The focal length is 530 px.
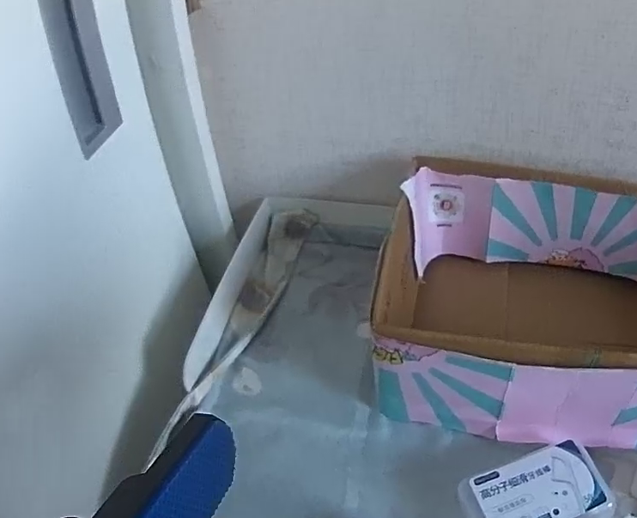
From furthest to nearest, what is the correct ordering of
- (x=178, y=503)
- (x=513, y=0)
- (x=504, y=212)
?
(x=504, y=212) > (x=513, y=0) > (x=178, y=503)

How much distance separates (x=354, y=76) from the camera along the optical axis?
38.7cm

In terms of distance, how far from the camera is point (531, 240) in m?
0.44

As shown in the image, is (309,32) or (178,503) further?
(309,32)

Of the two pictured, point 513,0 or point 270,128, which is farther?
point 270,128

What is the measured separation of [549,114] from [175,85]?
299mm

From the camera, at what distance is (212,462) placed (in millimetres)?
100

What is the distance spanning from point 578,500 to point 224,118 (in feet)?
1.33

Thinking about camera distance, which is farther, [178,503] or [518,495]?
[518,495]

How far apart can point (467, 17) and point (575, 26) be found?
0.08 metres

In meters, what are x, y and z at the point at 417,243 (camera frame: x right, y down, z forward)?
(0.085, -0.013, 0.447)

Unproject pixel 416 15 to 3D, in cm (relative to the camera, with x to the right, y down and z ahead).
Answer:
(6.1, -17.4, 34.5)

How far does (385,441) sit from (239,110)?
0.29m

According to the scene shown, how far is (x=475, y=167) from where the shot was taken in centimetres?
41.2

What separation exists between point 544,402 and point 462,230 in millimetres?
179

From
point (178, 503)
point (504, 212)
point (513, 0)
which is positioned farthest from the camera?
point (504, 212)

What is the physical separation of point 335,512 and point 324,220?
25.3 centimetres

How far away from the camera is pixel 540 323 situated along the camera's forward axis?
429 millimetres

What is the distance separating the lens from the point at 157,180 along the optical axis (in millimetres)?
453

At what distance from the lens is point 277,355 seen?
457 mm

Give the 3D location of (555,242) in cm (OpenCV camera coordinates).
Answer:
(21.0, -1.6, 43.8)

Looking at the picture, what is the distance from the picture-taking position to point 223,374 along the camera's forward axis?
44.1 cm

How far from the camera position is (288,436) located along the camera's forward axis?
0.42 metres
